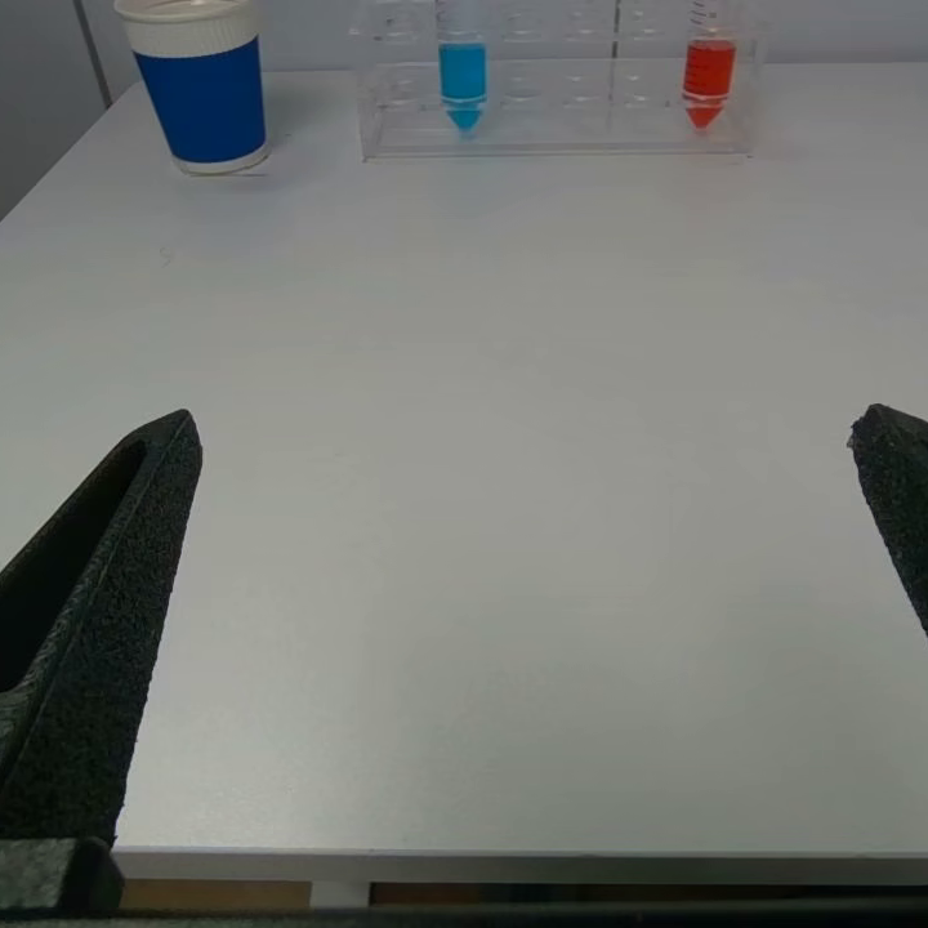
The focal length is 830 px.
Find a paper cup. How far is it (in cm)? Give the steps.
Location: (196, 47)
Endpoints: (147, 88), (259, 79)
Apparent size = √((259 - 147)² + (88 - 79)²) = 112 px
Actual size ≈ 6.5 cm
Depth = focal length × actual size / apparent size = 830 × 6.5 / 112 = 48.2 cm
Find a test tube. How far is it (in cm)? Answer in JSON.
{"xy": [459, 75], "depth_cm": 50.7}
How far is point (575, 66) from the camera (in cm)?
58.2
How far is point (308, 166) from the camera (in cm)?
52.6
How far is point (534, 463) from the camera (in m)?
0.319
